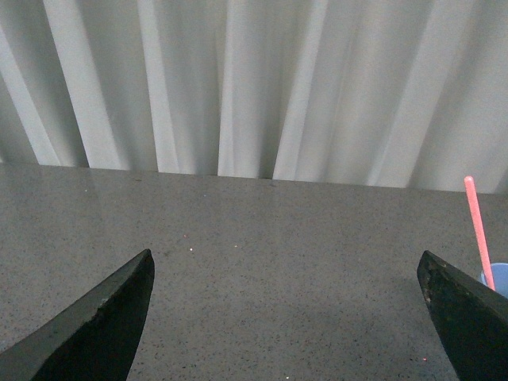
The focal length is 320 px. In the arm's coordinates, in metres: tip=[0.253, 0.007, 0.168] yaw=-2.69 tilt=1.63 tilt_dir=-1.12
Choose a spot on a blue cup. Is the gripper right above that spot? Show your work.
Blue cup: at (500, 269)
Going straight down, the gripper lands: below the image
Gap right in the image: about 0.259 m
Gap up in the image: about 0.181 m
Image right, in the arm's axes = (cos(yaw), sin(yaw)) = (cos(-2.69), sin(-2.69)) = (-0.900, -0.436)
Image up, in the arm's axes = (-sin(yaw), cos(yaw)) = (0.436, -0.900)
Move = gap right * image right + gap up * image up = 0.259 * (-0.900, -0.436) + 0.181 * (0.436, -0.900) = (-0.154, -0.276) m
Goal = tip + move = (0.253, 0.007) + (-0.154, -0.276) = (0.099, -0.269) m
Distance to move = sqrt((-0.154)^2 + (-0.276)^2) = 0.316 m
Lined up (within 0.02 m)? 0.316 >= 0.02, so no
